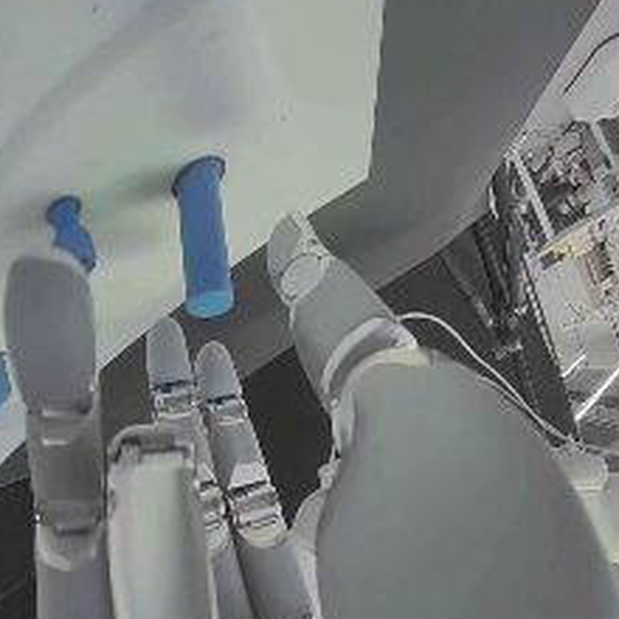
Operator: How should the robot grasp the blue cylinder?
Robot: It should close its fingers and thumb gently around the sides of the cylinder, keeping the grip aligned with its length.
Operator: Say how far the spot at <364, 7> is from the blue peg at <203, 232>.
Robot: ~0.082 m
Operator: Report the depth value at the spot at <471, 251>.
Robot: ~0.696 m
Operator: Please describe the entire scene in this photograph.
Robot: A grey robotic hand with jointed fingers reaches towards a pale panel from which blue objects protrude. One of these is a smooth cylinder, and another has a more irregular shape. A white cable and a cluttered area with metal framing are visible on the right.
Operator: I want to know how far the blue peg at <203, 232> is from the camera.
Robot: ~0.127 m
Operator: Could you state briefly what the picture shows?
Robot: The picture shows a grey robotic hand close to a pale surface with blue parts projecting from it.
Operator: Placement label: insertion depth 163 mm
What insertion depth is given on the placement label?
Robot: The label gives an insertion depth of 163 mm.
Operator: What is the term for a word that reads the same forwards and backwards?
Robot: A palindrome.
